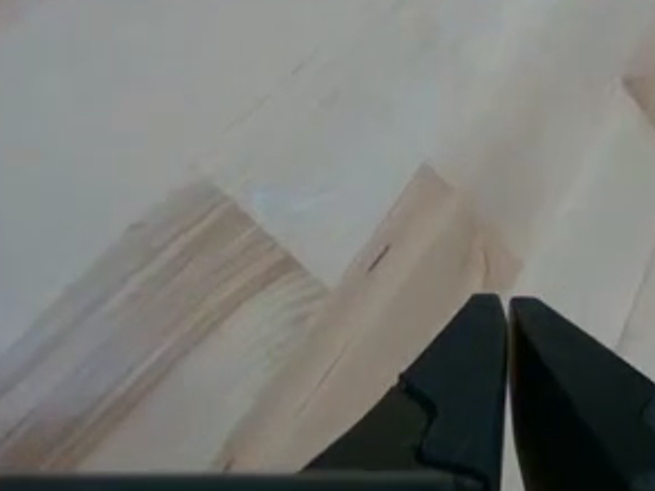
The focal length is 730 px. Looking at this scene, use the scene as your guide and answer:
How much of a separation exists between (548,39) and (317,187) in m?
0.105

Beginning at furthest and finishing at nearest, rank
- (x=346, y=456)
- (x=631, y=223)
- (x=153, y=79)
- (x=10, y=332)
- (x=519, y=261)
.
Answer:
(x=631, y=223) > (x=519, y=261) > (x=153, y=79) > (x=10, y=332) > (x=346, y=456)

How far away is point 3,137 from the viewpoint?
0.144 m

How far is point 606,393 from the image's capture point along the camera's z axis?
0.070m

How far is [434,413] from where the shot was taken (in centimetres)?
6.8

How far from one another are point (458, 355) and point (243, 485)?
4.9cm

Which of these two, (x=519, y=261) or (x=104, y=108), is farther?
(x=519, y=261)

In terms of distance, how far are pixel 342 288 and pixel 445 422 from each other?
107 millimetres

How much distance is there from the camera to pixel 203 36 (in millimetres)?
168

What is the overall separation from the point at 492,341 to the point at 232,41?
11.2cm

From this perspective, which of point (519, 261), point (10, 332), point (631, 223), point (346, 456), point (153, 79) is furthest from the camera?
point (631, 223)

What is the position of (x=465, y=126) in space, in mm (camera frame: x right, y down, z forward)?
(39, -34, 202)

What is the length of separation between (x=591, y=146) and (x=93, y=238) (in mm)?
155

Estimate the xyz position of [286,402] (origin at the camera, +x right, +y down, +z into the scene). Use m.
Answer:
(-0.008, 0.033, 0.161)

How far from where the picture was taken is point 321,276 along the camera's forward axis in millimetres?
171

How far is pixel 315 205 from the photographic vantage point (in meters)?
0.173

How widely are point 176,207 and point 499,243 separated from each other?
0.089 m

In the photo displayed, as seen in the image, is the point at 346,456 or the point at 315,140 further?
the point at 315,140

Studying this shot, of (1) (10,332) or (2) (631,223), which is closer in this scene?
(1) (10,332)

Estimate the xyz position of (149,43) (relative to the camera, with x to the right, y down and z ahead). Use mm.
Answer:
(-38, -44, 161)

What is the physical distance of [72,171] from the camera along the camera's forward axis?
0.489 feet

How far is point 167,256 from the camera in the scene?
0.155 m

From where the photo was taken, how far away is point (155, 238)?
0.506 ft
